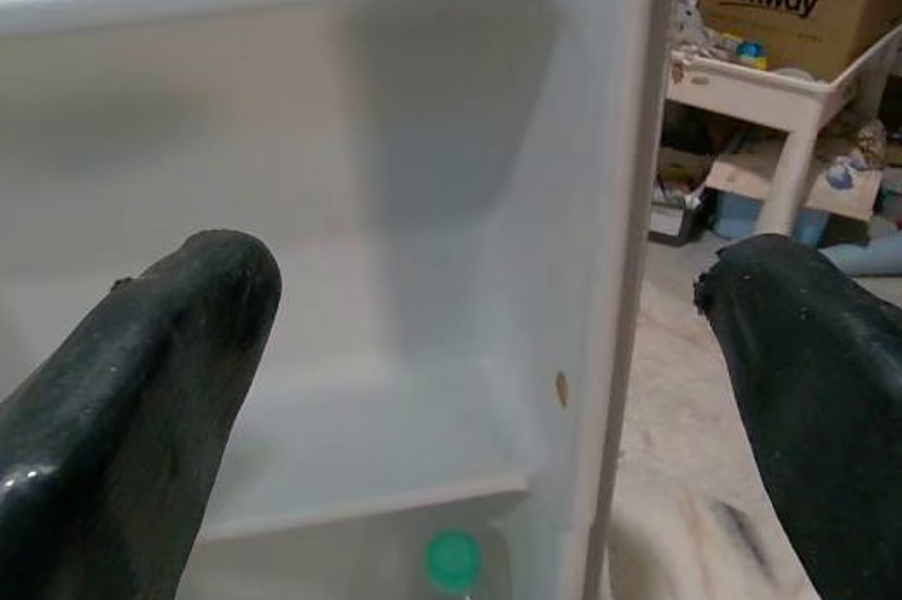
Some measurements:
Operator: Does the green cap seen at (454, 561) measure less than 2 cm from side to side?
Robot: no
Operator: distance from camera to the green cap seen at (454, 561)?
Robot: 14.8 in
